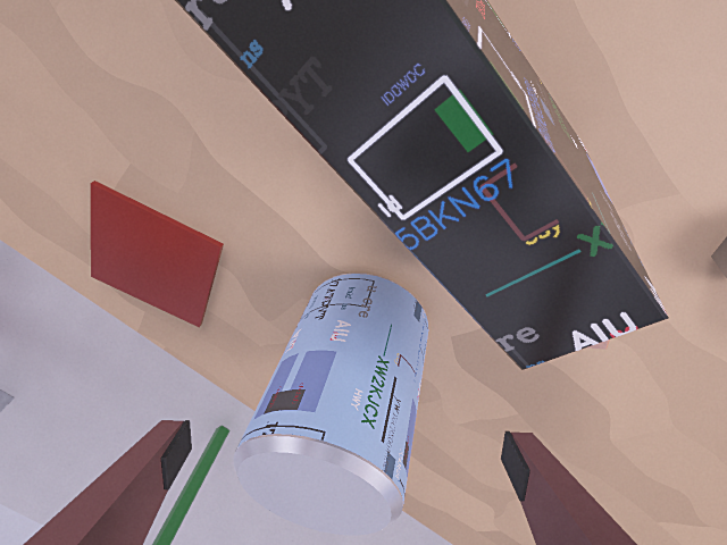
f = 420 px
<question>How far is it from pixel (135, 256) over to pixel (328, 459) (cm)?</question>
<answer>19.0</answer>
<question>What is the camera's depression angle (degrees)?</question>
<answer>50</answer>
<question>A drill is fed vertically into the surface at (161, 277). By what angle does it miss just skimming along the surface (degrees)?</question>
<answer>90</answer>
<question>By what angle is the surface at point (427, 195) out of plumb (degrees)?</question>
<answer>90</answer>
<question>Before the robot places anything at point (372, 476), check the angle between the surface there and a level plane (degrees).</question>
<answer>44</answer>
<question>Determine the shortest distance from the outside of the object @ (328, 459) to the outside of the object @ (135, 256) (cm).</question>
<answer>6.0</answer>
